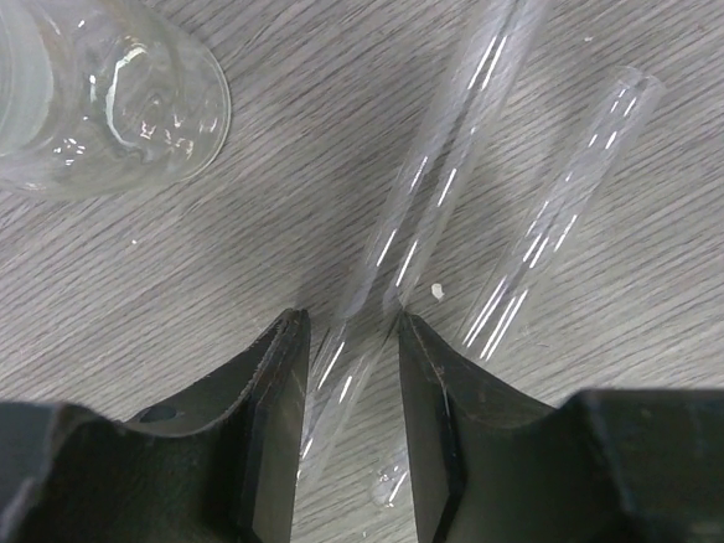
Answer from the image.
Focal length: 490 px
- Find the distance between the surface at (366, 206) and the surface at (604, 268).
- About 0.074 m, straight-line.
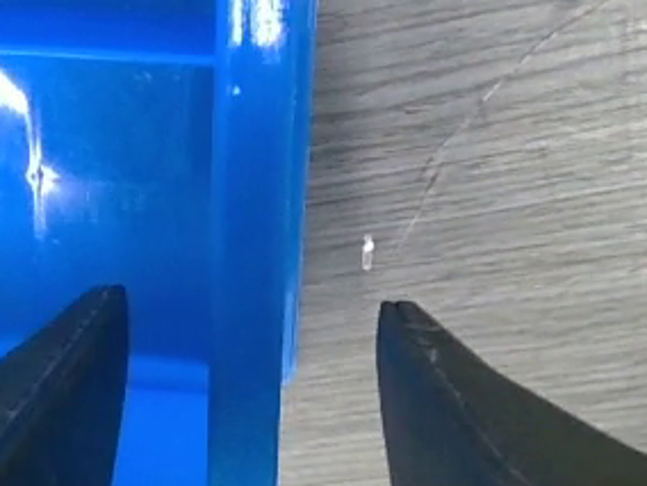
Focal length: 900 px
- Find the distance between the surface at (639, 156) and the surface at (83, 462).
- About 0.138 m, straight-line.
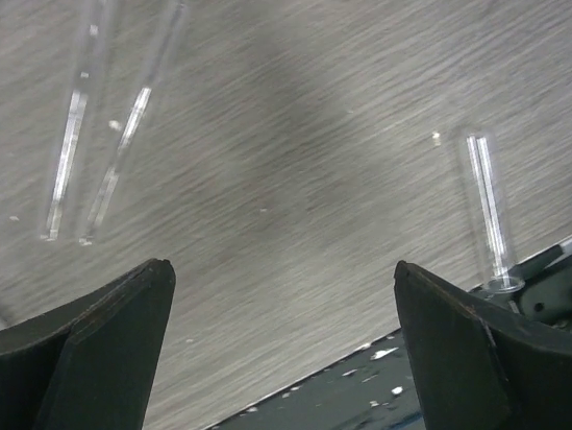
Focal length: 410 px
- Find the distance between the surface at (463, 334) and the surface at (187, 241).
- About 0.181 m, straight-line.
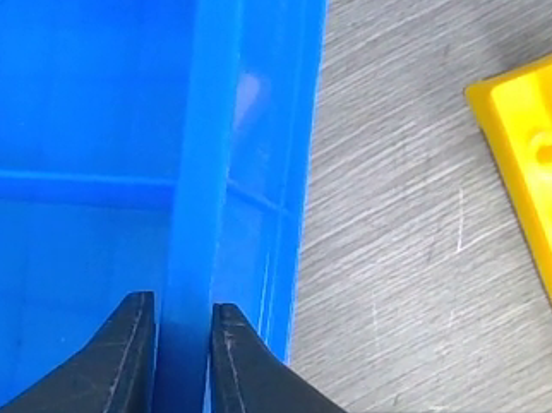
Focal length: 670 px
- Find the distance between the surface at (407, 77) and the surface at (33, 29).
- About 0.158 m, straight-line.
